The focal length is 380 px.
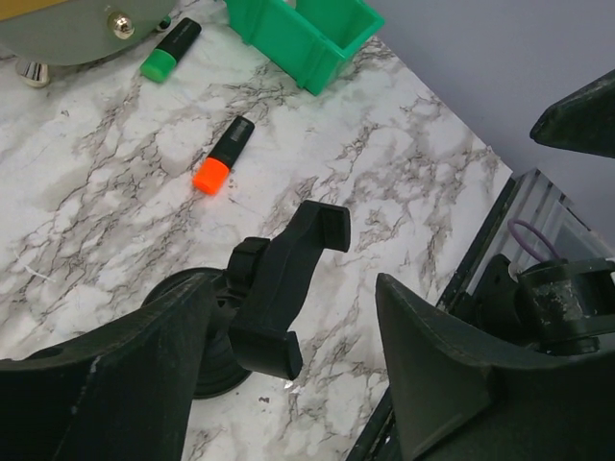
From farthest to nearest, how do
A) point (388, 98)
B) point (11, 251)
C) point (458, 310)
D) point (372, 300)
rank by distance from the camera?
1. point (388, 98)
2. point (458, 310)
3. point (372, 300)
4. point (11, 251)

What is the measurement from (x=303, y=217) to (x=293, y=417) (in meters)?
0.242

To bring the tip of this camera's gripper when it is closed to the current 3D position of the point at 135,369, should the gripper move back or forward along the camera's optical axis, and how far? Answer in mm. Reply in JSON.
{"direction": "back", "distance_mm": 66}

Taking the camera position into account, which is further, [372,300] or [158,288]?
[372,300]

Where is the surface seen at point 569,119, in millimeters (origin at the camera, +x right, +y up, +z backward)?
(94, 42, -135)

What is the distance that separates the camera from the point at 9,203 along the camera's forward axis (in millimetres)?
312

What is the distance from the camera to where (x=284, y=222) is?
409 mm

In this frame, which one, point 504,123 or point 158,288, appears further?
point 504,123

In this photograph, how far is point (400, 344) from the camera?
0.354ft

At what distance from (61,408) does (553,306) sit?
0.393 metres

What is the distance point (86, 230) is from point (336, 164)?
282 mm

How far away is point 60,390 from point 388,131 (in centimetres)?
52.3

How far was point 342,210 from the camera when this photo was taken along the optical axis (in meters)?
0.168

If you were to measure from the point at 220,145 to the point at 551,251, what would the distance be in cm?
50.4

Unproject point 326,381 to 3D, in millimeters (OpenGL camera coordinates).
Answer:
(15, -141, -361)

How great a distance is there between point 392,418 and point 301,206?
294mm

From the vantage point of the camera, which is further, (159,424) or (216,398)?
(216,398)

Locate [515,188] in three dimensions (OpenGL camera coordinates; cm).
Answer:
(33.1, 7.5, -60.4)

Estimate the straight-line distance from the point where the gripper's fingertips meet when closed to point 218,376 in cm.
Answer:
20.1

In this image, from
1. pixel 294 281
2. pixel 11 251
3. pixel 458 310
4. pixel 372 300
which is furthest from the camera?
pixel 458 310

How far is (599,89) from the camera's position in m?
0.129

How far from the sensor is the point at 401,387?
108mm

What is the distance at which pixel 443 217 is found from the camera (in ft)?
1.665

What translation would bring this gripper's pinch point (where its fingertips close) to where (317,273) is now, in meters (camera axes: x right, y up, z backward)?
(0.014, -0.022, -0.252)

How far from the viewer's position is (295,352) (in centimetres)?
12.8

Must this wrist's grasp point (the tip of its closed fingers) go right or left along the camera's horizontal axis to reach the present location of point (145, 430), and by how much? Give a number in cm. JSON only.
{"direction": "left", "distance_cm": 3.2}

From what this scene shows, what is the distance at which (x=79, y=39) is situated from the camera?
13.24 inches
